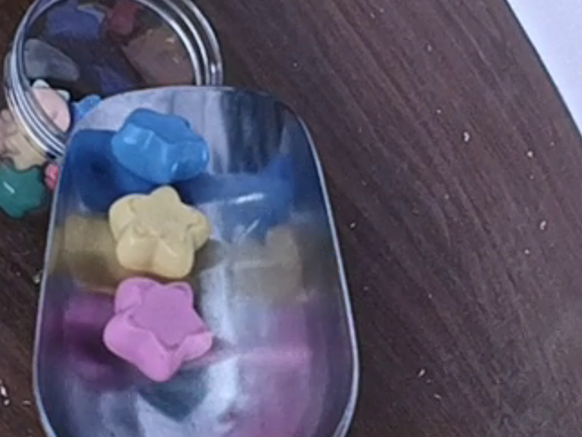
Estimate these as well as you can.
- Please estimate how far the spot at pixel (55, 409) lies from the spot at pixel (40, 260).
A. 175 mm
B. 257 mm
- A
- Let me know whether the spot at pixel (505, 107) is farther from the camera than 900 mm.
A. No
B. Yes
- A
- How far from the camera would you say the spot at pixel (440, 215) is?
A. 408 mm
B. 223 mm
- A
- If I'm looking through this camera, how far away is the spot at pixel (420, 114)?
A. 852 mm
B. 411 mm
- B
- Is it the case that the spot at pixel (40, 260) lies farther from the camera than the spot at pixel (315, 398)?
A. No
B. Yes
- B
- What is the depth value of the spot at pixel (55, 409)?
A. 18 mm
B. 54 mm
C. 93 mm
D. 31 mm
- C
- If I'm looking through this camera, how far away is the spot at pixel (29, 425)?
A. 241 mm
B. 145 mm
- A
